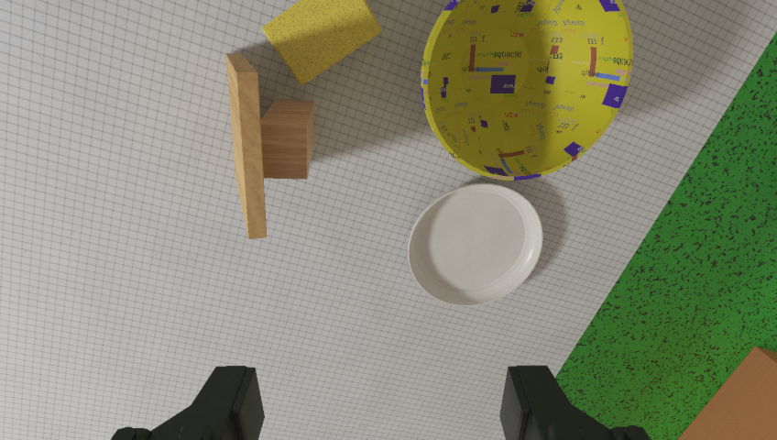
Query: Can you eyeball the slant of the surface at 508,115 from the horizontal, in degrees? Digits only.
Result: 41
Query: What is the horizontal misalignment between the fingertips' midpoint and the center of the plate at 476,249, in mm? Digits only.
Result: 202
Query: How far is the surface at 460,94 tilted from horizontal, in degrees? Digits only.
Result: 39
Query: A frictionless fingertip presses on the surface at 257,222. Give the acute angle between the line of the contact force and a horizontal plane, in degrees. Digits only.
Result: 75
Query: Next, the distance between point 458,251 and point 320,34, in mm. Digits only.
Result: 283
